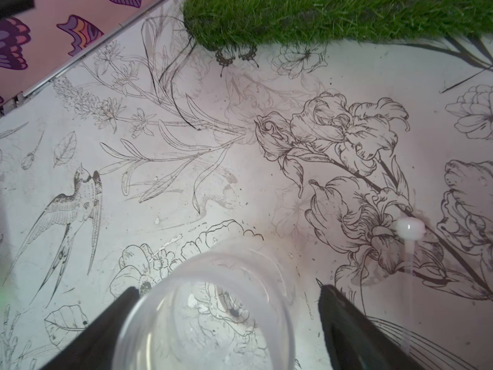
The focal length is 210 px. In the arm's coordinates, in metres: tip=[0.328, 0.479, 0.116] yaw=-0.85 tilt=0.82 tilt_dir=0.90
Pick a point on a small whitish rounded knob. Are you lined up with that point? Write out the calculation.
Small whitish rounded knob: pixel (409, 229)
Where the gripper would land if lowered vertically: (251, 279)
Offset right in the picture ≈ 0.124 m
Offset up in the picture ≈ 0.037 m
Picture right, in the arm's axes = (cos(yaw), sin(yaw)) = (cos(-0.85), sin(-0.85)) = (0.660, -0.751)
Picture up, in the arm's axes = (-sin(yaw), cos(yaw)) = (0.751, 0.660)
Move = offset right * picture right + offset up * picture up = 0.124 * (0.660, -0.751) + 0.037 * (0.751, 0.660) = (0.110, -0.069) m
Goal = tip + move = (0.328, 0.479) + (0.110, -0.069) = (0.438, 0.410) m
Length of the move = sqrt(0.110^2 + (-0.069)^2) = 0.130 m
Lined up (within 0.02 m)? 0.130 >= 0.02, so no
